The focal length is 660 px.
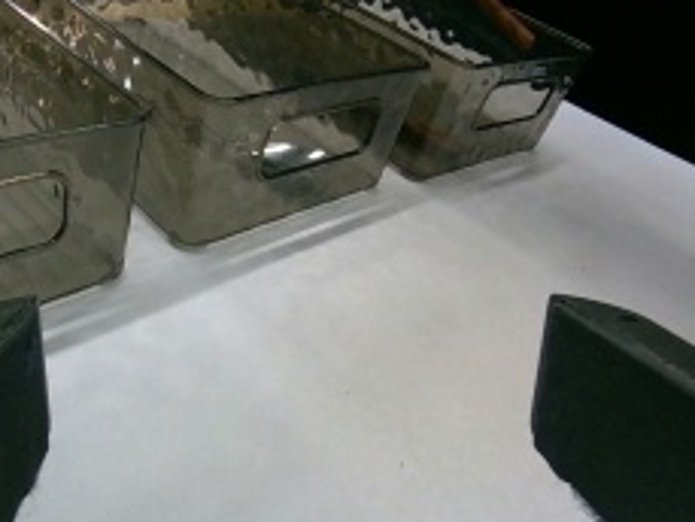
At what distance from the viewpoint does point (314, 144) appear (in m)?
0.348

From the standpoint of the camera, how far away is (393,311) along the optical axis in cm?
31.1

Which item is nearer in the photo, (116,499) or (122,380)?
(116,499)

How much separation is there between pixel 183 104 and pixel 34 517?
16.4cm

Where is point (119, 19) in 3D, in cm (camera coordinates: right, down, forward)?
(-17.5, -18.7, 49.0)

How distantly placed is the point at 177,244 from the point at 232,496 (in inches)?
5.18

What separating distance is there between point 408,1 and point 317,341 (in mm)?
376

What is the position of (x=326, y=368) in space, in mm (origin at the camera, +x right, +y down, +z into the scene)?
(-9, 44, 267)

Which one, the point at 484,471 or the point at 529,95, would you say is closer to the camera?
the point at 484,471

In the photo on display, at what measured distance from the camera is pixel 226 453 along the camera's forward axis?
0.218 metres

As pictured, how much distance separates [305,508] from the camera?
212mm

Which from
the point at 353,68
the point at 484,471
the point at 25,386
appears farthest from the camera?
the point at 353,68

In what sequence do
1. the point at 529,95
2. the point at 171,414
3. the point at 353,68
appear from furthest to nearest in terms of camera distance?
the point at 529,95 → the point at 353,68 → the point at 171,414

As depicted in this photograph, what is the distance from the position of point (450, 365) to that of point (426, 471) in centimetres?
6.2

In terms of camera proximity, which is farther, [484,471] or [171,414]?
[484,471]

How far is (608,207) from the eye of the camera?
0.478 metres

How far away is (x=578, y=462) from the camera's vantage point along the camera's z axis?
0.098 meters

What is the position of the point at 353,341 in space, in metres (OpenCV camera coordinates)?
(0.002, 0.035, 0.286)

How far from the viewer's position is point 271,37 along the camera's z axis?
0.430 m

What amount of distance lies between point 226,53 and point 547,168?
0.800 ft

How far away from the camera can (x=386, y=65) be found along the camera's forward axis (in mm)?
373

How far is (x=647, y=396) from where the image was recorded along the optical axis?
0.085 meters

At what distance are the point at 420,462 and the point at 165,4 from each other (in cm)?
39.8
